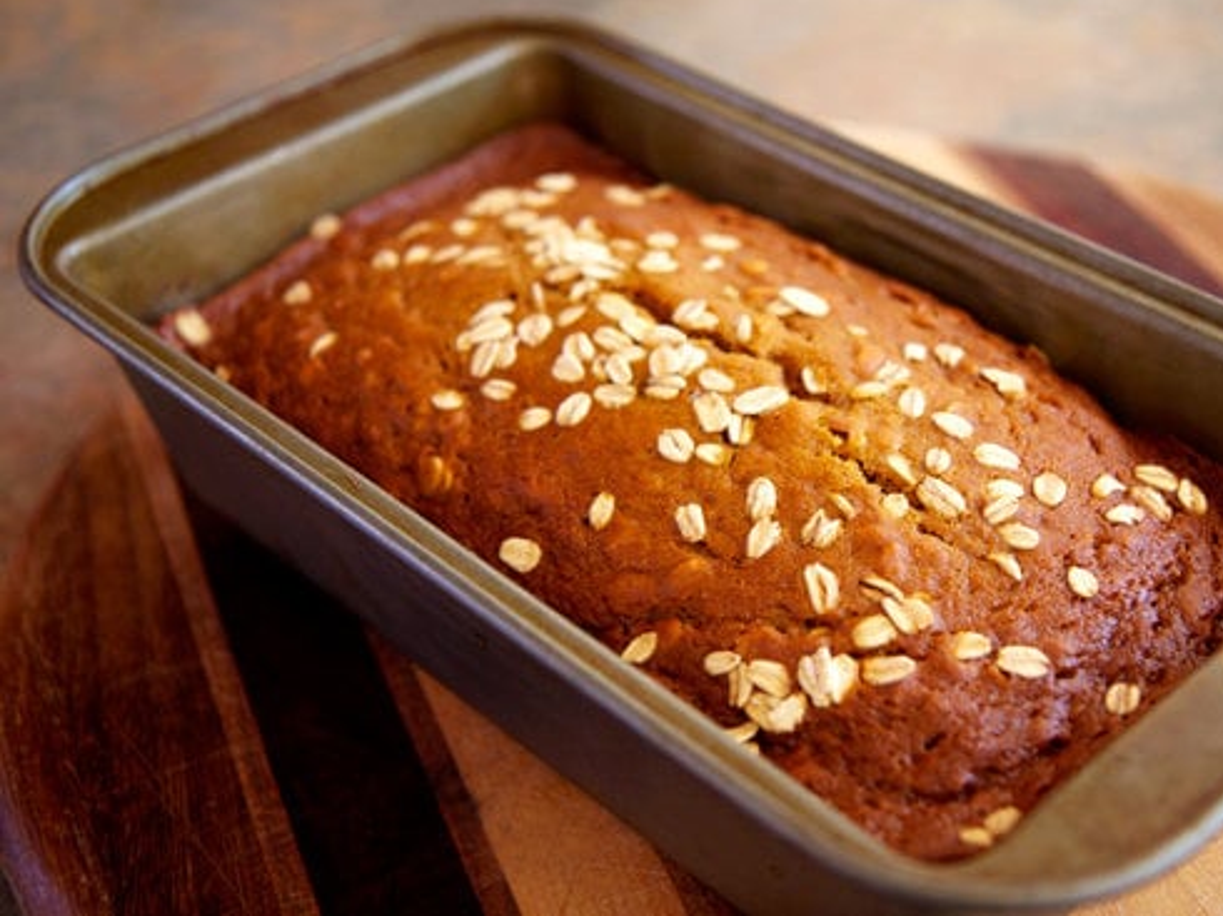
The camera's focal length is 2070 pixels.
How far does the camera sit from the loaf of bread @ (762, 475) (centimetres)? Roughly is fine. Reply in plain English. 35 cm, roughly.
